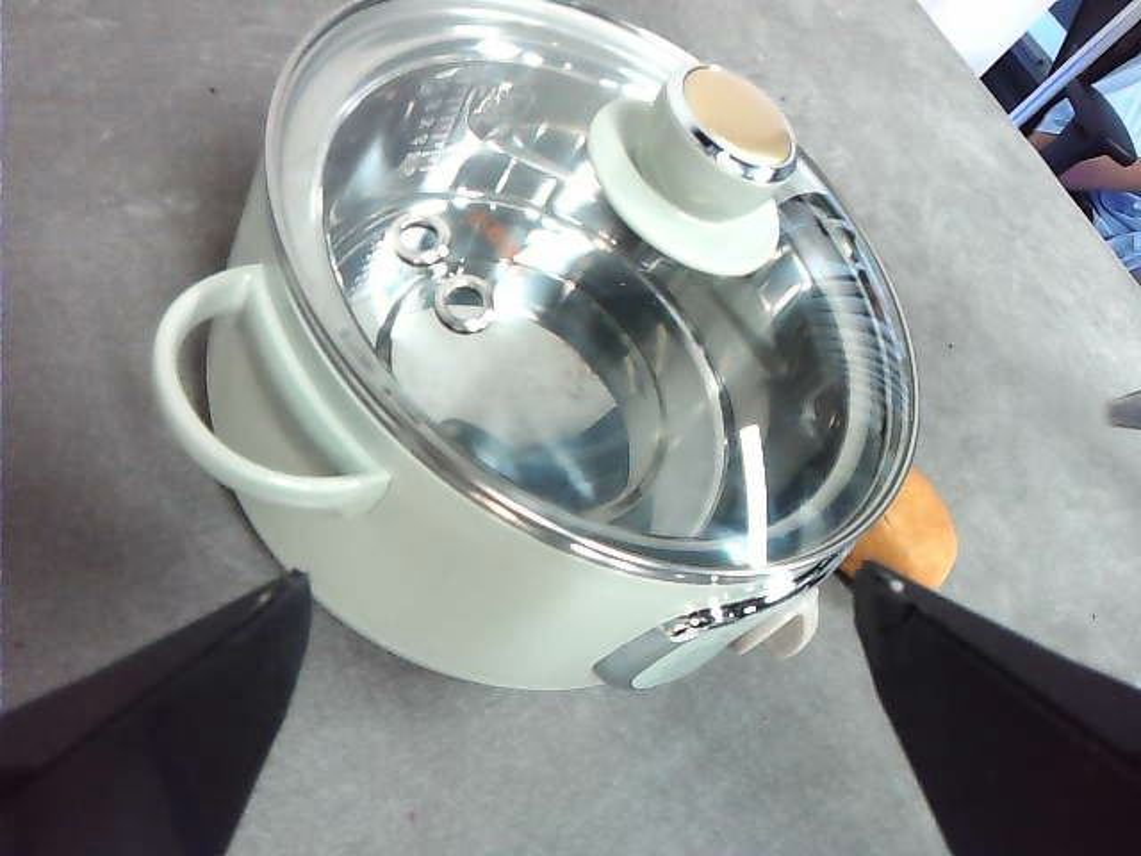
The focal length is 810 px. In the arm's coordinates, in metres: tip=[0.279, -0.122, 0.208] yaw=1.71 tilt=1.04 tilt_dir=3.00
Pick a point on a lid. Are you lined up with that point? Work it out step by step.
Lid: pixel (674, 419)
Going straight down, the gripper lands at: (342, 813)
Error right in the image: about 0.119 m
Error up in the image: about 0.171 m
Image right, in the arm's axes = (cos(yaw), sin(yaw)) = (cos(1.71), sin(1.71)) = (-0.139, 0.990)
Image up, in the arm's axes = (-sin(yaw), cos(yaw)) = (-0.990, -0.139)
Move = error right * image right + error up * image up = 0.119 * (-0.139, 0.990) + 0.171 * (-0.990, -0.139) = (-0.186, 0.094) m
Target = tip + move = (0.279, -0.122) + (-0.186, 0.094) = (0.093, -0.028) m
Length of the move = sqrt((-0.186)^2 + 0.094^2) = 0.208 m
Lined up (within 0.02 m)? 0.208 >= 0.02, so no
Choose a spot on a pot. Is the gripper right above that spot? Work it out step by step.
Pot: pixel (560, 375)
Going straight down, the gripper lands at: (342, 813)
Error right in the image: about 0.067 m
Error up in the image: about 0.196 m
Image right, in the arm's axes = (cos(yaw), sin(yaw)) = (cos(1.71), sin(1.71)) = (-0.139, 0.990)
Image up, in the arm's axes = (-sin(yaw), cos(yaw)) = (-0.990, -0.139)
Move = error right * image right + error up * image up = 0.067 * (-0.139, 0.990) + 0.196 * (-0.990, -0.139) = (-0.203, 0.039) m
Target = tip + move = (0.279, -0.122) + (-0.203, 0.039) = (0.076, -0.083) m
Length of the move = sqrt((-0.203)^2 + 0.039^2) = 0.207 m
Lined up (within 0.02 m)? 0.207 >= 0.02, so no
